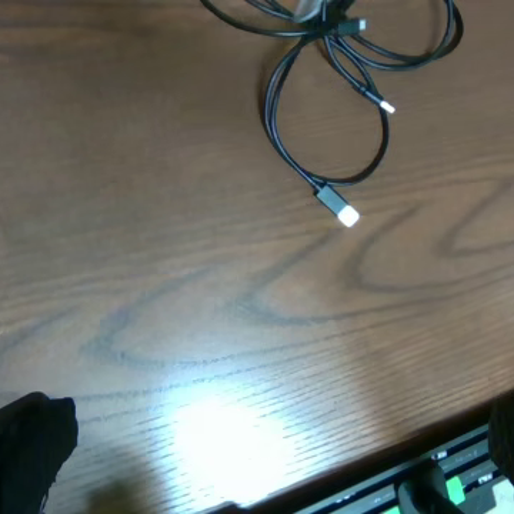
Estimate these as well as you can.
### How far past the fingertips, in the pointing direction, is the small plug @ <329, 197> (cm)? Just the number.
30.1

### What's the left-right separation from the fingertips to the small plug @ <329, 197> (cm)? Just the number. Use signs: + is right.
3.6

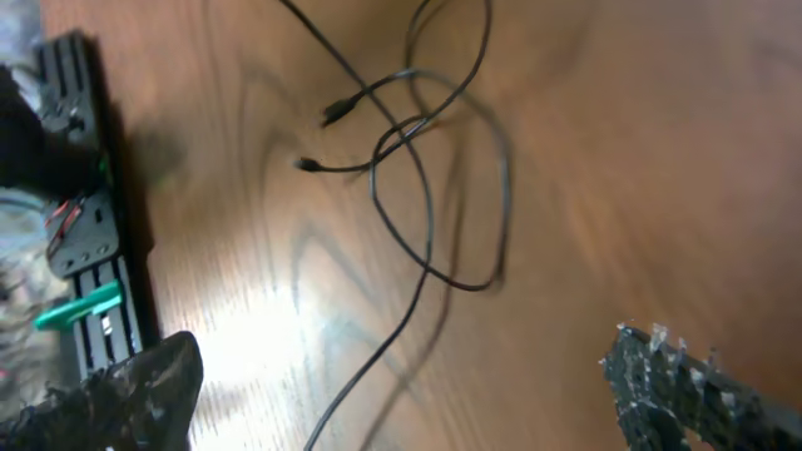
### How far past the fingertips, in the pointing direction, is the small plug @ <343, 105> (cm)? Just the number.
35.9

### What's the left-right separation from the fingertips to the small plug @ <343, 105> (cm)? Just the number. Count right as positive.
-5.7

